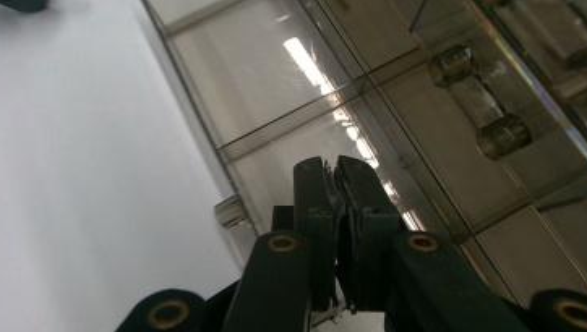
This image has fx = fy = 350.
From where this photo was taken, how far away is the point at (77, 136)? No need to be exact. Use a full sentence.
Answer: Seen from the camera, the point at (77, 136) lies at a depth of 158 millimeters.
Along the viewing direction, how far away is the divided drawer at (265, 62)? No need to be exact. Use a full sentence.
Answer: From the look of it, the divided drawer at (265, 62) is 165 millimeters from the camera.
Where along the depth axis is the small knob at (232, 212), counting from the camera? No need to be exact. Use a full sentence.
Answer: The camera is separated from the small knob at (232, 212) by 128 millimeters.
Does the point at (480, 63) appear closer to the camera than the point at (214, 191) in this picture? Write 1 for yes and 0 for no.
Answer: 1
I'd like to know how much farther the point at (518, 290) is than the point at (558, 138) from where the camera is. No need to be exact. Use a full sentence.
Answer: How much farther the point at (518, 290) is than the point at (558, 138) from the camera: 38 millimeters.
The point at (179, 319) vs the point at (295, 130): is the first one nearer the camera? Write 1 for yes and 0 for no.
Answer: 1
